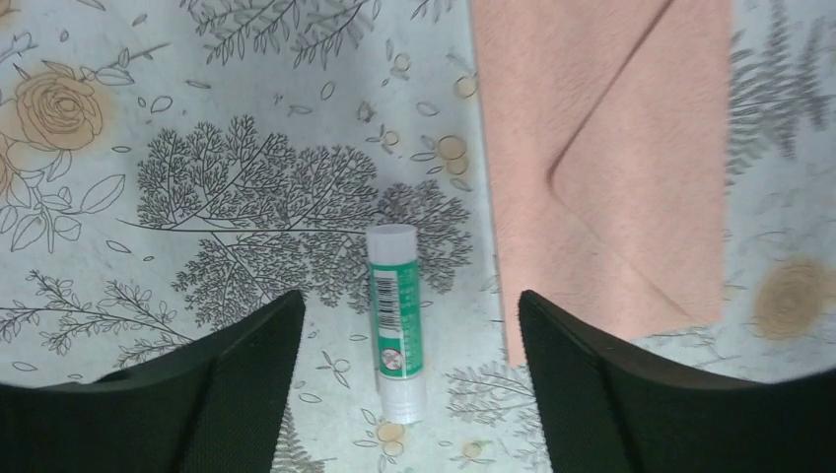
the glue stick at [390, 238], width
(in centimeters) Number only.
1.9
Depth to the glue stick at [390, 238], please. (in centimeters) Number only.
16.0
